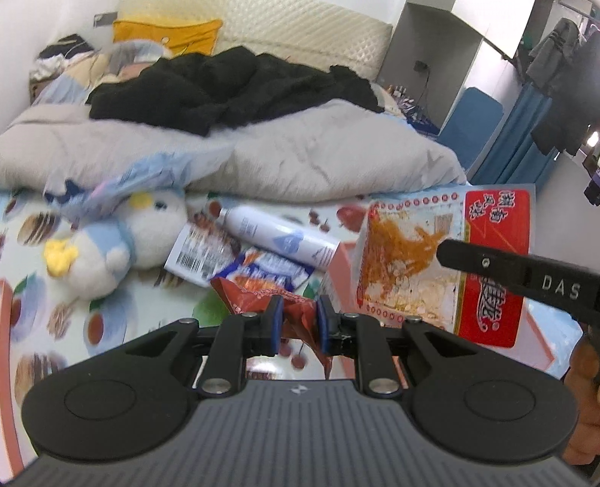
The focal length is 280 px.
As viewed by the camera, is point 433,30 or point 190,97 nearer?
point 190,97

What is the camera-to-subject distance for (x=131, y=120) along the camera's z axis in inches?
21.81

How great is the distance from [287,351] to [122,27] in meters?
1.809

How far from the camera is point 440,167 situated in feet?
2.653

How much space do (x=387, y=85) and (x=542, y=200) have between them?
64.73 inches

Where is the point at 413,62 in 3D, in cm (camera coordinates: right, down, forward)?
(87.5, -139.1, 173.5)

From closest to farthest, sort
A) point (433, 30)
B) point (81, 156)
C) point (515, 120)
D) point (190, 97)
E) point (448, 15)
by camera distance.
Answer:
point (81, 156) < point (190, 97) < point (448, 15) < point (433, 30) < point (515, 120)

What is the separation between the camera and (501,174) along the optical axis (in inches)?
78.07

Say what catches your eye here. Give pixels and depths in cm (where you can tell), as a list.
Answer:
- crumpled red wrapper (263, 297)
- flat clear-and-red snack pouch (415, 263)
- fruit-print sheet (112, 320): 33.3 cm

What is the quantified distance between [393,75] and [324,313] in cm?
224.3

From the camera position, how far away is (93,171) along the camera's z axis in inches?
16.94

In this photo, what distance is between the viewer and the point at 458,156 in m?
1.657

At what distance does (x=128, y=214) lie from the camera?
0.358 meters

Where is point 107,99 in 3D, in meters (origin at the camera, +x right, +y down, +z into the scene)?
(-0.511, -0.377, 0.551)

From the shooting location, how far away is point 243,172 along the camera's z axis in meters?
0.542

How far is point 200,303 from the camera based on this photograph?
40.0cm

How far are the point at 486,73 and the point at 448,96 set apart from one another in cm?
38.1

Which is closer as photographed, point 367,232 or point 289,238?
point 367,232
